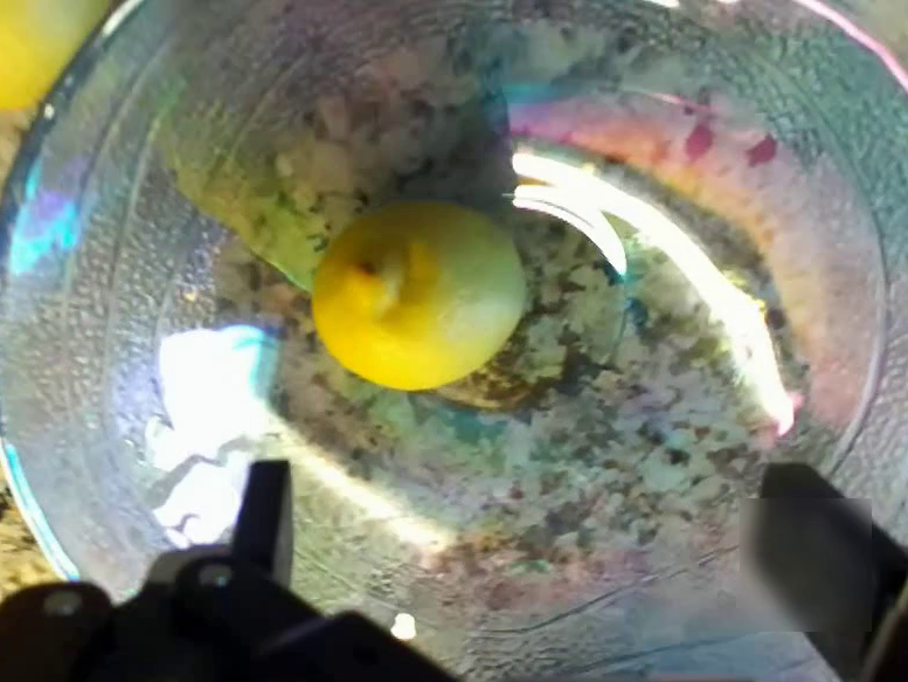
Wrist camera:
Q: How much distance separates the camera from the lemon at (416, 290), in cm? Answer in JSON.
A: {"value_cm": 25.3}
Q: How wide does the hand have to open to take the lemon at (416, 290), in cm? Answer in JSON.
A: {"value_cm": 6.7}
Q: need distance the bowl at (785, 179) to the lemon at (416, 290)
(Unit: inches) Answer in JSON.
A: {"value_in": 5.3}
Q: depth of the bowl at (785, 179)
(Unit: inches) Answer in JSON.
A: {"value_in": 11.2}
